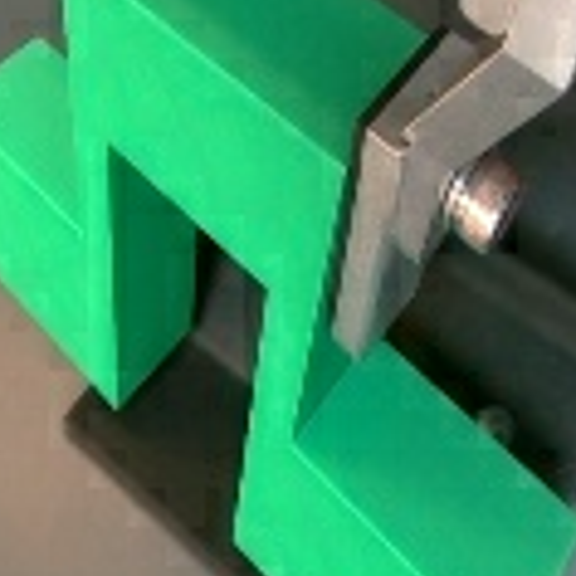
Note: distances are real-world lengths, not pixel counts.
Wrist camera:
[request] If I drew a straight line from the spot at pixel [65, 402] to the spot at pixel [51, 373], how long would it be?
[reply] 0.009 metres
[request] Is the spot at pixel [241, 427] nearer the camera than the spot at pixel [412, 519], or is it the reverse?
[reply] The spot at pixel [412, 519]
[request] what is distance of the spot at pixel [100, 290] to the camera
[reply] 0.177 metres
[request] Determine whether the spot at pixel [514, 432] or the spot at pixel [51, 373] is closer to the camera.
[reply] The spot at pixel [514, 432]
[request] For this image, determine the depth of the spot at pixel [65, 402].
[reply] 0.252 metres
